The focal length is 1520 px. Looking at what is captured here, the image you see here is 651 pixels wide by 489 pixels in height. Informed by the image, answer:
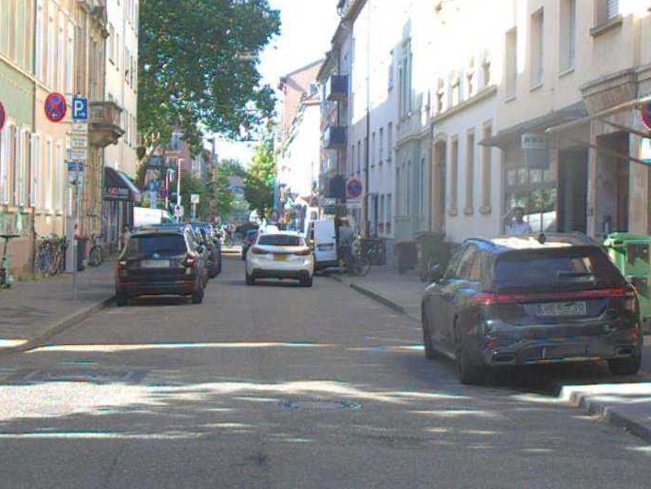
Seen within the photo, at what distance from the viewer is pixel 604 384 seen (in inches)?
573

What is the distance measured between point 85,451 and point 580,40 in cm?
1853

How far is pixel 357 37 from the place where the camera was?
79.0 meters

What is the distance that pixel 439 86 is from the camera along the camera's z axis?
46420 millimetres

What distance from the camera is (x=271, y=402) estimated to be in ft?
42.4

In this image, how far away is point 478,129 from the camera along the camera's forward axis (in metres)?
38.9

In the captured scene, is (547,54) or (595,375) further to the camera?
(547,54)

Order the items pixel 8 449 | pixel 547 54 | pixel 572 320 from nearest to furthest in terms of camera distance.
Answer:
1. pixel 8 449
2. pixel 572 320
3. pixel 547 54

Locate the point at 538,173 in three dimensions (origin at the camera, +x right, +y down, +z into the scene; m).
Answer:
(4.36, -1.39, 31.15)

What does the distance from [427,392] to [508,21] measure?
2099 centimetres

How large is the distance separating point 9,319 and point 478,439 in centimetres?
1340

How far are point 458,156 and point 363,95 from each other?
108ft

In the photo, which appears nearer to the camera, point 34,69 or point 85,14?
point 34,69

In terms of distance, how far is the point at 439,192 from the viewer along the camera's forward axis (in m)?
47.0

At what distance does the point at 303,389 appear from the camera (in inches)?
549

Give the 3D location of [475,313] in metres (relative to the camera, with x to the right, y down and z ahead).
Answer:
(1.50, 0.65, 15.19)

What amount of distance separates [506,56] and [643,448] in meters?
24.0

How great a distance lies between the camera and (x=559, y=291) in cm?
1503

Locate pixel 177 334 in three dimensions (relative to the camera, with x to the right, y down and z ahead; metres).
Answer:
(-2.07, 1.20, 21.13)

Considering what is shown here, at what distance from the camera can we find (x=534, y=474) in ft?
31.5

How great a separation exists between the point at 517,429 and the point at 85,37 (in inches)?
1666

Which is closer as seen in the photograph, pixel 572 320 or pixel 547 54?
pixel 572 320

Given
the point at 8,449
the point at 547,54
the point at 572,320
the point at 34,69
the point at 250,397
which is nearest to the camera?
the point at 8,449
